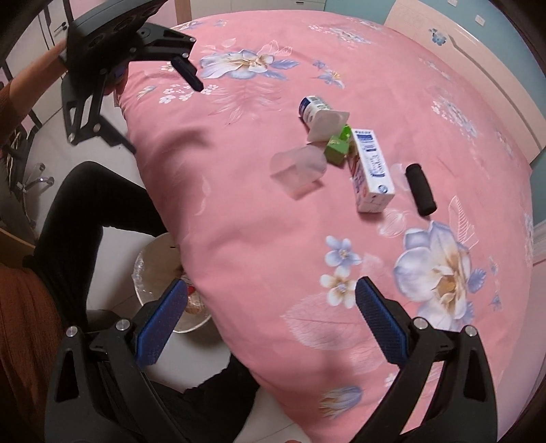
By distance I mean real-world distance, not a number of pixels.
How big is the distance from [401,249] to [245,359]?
23.7 cm

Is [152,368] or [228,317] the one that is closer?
[228,317]

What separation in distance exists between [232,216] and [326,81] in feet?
1.22

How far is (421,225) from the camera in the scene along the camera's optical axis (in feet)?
0.83

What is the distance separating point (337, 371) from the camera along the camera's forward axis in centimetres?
16.8

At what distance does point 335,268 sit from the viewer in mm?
211

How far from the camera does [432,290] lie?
218mm

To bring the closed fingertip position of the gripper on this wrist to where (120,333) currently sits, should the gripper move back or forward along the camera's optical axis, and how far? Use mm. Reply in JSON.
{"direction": "back", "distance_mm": 72}

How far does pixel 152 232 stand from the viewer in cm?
58.8

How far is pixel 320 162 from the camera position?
24.1 centimetres

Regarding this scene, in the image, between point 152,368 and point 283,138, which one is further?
point 152,368

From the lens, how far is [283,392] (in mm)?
173

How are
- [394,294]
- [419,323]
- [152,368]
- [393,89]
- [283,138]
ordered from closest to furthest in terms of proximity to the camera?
1. [419,323]
2. [394,294]
3. [283,138]
4. [393,89]
5. [152,368]

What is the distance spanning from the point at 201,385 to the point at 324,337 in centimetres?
36.2

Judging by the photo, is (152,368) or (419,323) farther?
(152,368)

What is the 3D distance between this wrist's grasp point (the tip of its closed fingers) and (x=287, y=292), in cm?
7.6

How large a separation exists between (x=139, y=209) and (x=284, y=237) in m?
0.47

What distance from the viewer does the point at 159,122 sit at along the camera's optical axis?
0.907 feet

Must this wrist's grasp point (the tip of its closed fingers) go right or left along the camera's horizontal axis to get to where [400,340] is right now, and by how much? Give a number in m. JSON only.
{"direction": "right", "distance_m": 0.049}

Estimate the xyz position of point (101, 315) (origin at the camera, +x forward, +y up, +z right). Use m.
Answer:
(0.550, -0.359, -0.655)

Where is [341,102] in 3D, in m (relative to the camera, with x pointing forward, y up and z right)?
(0.346, 0.238, 0.139)

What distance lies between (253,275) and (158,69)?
1.785 feet

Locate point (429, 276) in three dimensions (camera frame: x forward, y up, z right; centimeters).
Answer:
(22.4, -7.5, 22.1)

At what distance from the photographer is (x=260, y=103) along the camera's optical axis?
0.32 m

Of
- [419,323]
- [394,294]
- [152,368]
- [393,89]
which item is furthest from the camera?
[152,368]

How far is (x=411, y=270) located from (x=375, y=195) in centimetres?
11.6

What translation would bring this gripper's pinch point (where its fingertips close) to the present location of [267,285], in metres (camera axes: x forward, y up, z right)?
(0.071, -0.024, -0.005)
